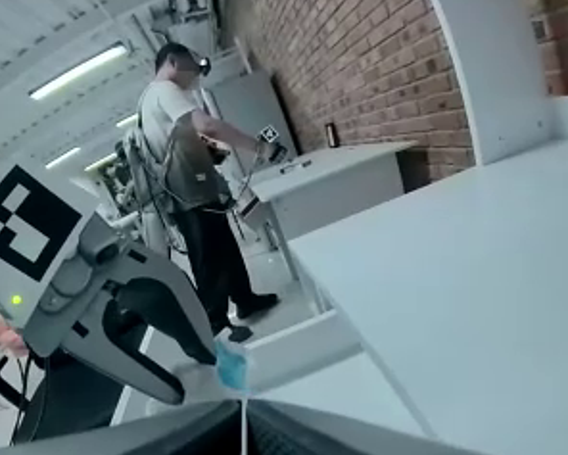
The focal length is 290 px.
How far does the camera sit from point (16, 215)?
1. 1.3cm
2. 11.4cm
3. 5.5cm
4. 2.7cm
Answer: 2. 11.4cm
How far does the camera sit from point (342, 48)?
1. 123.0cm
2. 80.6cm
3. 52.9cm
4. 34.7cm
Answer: 1. 123.0cm
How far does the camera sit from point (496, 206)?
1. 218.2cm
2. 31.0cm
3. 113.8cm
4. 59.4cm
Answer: 2. 31.0cm
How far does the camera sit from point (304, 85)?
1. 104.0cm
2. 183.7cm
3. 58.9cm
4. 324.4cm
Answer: 2. 183.7cm
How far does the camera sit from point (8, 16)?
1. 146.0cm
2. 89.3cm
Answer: 1. 146.0cm
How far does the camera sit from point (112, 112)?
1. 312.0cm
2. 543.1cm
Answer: 1. 312.0cm
